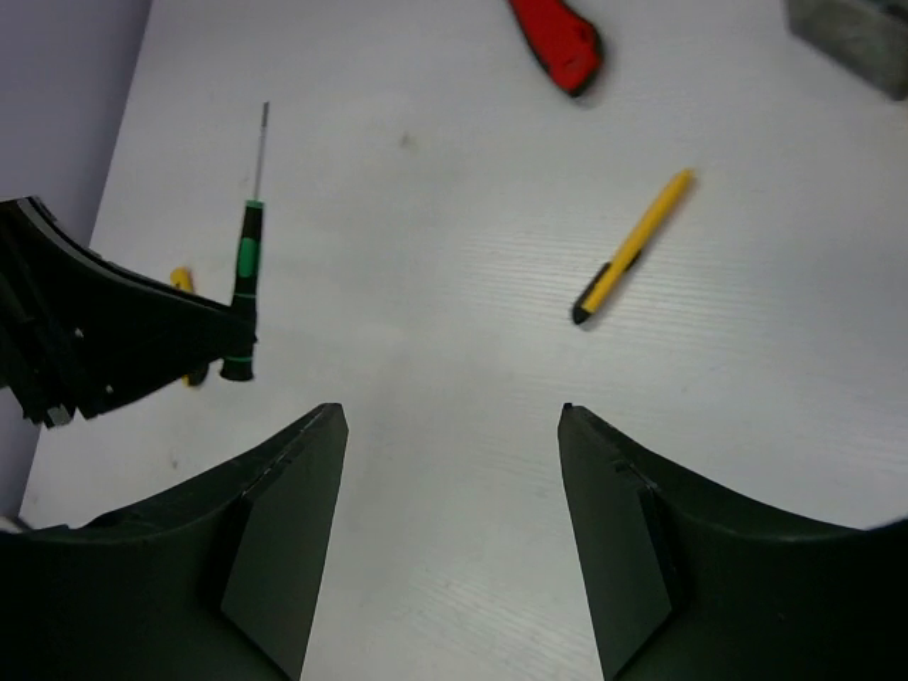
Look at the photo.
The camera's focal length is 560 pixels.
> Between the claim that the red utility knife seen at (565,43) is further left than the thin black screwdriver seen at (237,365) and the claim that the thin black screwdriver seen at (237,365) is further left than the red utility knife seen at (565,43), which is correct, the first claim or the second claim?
the second claim
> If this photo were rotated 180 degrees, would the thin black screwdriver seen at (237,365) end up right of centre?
yes
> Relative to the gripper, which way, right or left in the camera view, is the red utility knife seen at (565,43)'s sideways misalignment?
right
